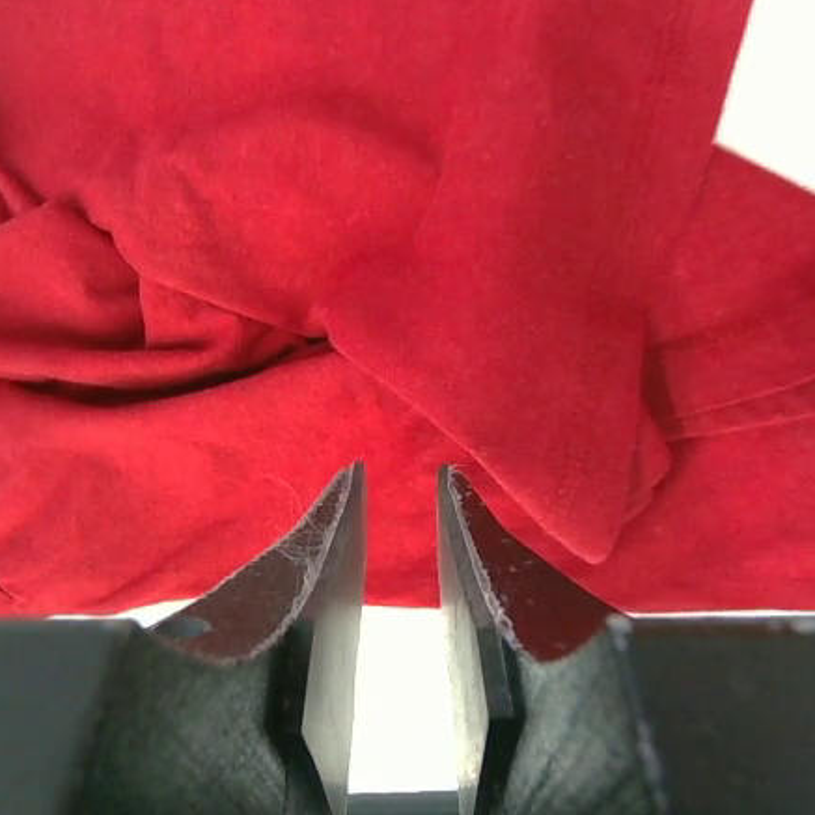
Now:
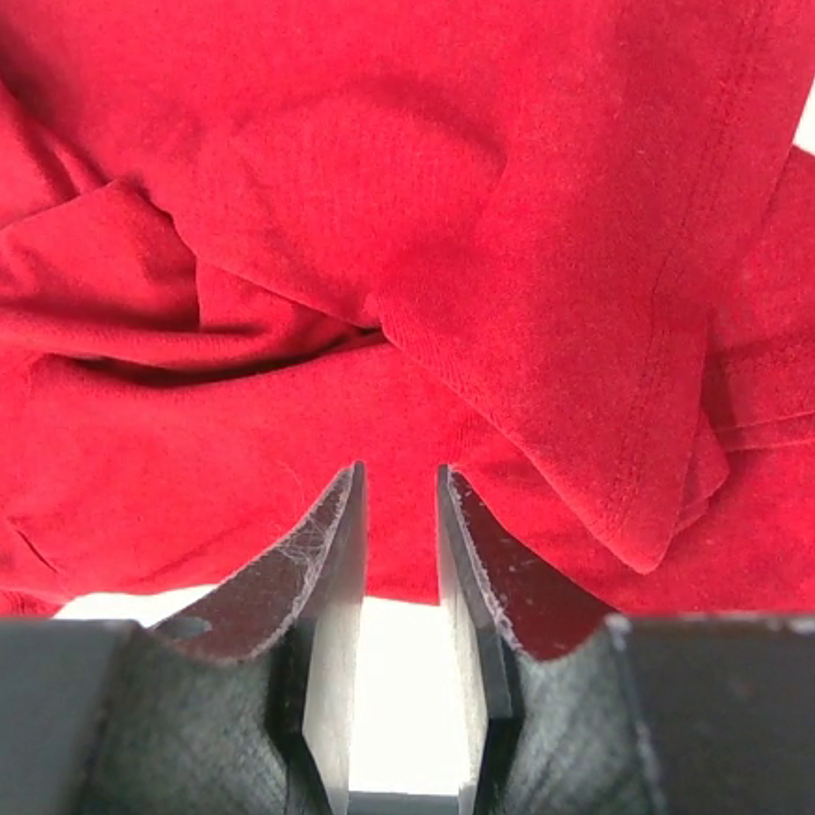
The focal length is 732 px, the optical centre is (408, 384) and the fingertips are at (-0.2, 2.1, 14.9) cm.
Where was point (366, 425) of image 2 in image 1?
[318, 434]
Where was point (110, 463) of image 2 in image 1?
[61, 485]
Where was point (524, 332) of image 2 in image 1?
[468, 337]
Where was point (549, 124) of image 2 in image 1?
[481, 131]
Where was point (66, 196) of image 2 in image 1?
[0, 217]
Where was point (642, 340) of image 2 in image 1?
[581, 339]
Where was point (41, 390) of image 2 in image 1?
out of view
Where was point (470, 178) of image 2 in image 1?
[408, 187]
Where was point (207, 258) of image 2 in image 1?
[150, 275]
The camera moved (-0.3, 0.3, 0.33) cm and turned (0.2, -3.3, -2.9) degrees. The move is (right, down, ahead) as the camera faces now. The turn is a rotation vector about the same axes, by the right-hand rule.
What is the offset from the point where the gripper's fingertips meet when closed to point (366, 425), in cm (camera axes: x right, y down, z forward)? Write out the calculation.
In image 1: (318, 434)
Lens distortion: small
Without the rotation = (318, 434) rotated by (-0.2, 3.3, 2.9) degrees = (358, 433)
Parallax in x = 358 - 366 = -8 px, too small to triangulate
Estimated depth: about 26.0 cm
Right of the camera = (x - centre x) * depth / focal length = (366 - 408) * 26.0 / 732 = -1.5 cm
Down from the camera = (y - centre y) * depth / focal length = (425 - 384) * 26.0 / 732 = 1.5 cm
From the fingertips = (right, down, depth) - fingertips = (-1.5, 1.5, 26.0) - (-0.2, 2.1, 14.9) = (-1.3, -0.6, 11.1) cm
Between the fingers? no
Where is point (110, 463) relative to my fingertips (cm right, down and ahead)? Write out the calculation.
In image 1: (61, 485)
Lens distortion: small
Without the rotation = (61, 485) rotated by (-0.2, 3.3, 2.9) degrees = (107, 469)
Parallax in y = 469 - 463 = 6 px, too small to triangulate
Estimated depth: about 30.4 cm
Right of the camera = (x - centre x) * depth / focal length = (110 - 408) * 30.4 / 732 = -12.4 cm
Down from the camera = (y - centre y) * depth / focal length = (463 - 384) * 30.4 / 732 = 3.3 cm
From the fingertips = (right, down, depth) - fingertips = (-12.4, 3.3, 30.4) - (-0.2, 2.1, 14.9) = (-12.2, 1.2, 15.5) cm
Between the fingers? no
